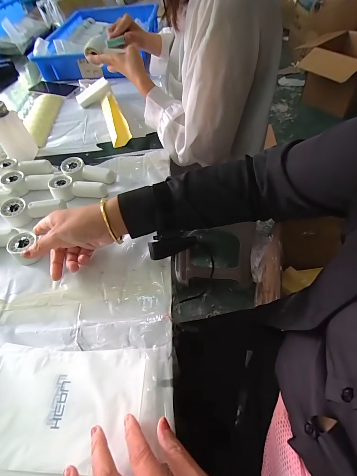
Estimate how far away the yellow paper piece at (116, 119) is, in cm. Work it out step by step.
Edge pixels: (107, 93), (124, 146)
Actual size ≈ 14.9 cm
Apparent size = √((124 − 107)² + (146 − 93)²) = 56 px
Focal length ≈ 260 px
Depth = focal length × actual size / apparent size = 260 × 14.9 / 56 = 69.2 cm
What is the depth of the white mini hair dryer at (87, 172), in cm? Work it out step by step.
Edge pixels: (61, 163), (113, 183)
Actual size ≈ 11.7 cm
Apparent size = √((113 − 61)² + (183 − 163)²) = 56 px
Depth = focal length × actual size / apparent size = 260 × 11.7 / 56 = 54.3 cm
